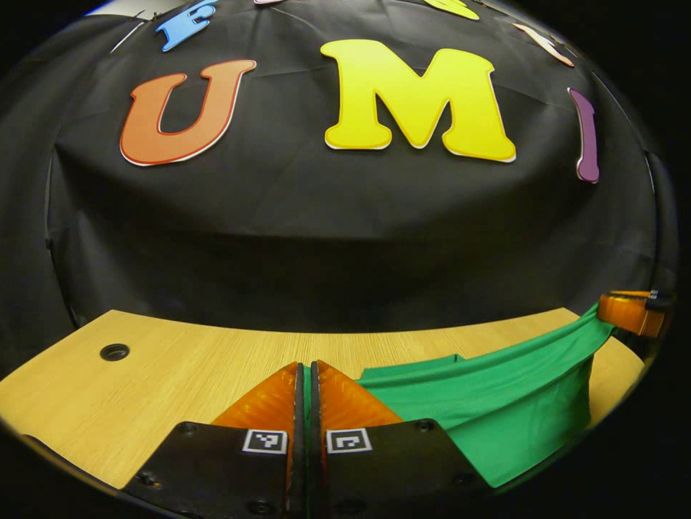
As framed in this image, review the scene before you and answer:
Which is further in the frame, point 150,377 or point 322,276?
point 322,276

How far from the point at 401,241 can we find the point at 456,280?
140mm

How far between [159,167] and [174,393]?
0.41m

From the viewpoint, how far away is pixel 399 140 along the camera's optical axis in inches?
12.78

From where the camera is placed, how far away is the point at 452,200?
0.34 meters

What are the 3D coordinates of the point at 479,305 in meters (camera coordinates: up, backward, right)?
(-0.104, -0.408, 0.279)

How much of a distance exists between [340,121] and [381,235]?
8.59 inches

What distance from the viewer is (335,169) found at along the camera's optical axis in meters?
0.33

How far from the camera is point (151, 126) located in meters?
0.24

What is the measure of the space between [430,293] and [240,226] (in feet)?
1.15

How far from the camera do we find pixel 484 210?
343 mm

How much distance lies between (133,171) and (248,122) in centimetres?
24.3

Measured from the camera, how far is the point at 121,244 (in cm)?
30.1

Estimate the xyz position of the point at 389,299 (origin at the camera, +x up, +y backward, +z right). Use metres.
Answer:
(-0.078, -0.393, 0.079)

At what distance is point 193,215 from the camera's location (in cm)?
32.2

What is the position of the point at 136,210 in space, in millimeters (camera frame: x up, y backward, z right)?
(109, -289, -384)

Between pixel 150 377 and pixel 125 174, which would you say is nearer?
pixel 150 377

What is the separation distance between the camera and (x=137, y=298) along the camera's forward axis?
12.91 inches

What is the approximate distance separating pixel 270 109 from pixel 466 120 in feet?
1.11

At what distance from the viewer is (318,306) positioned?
15.18 inches
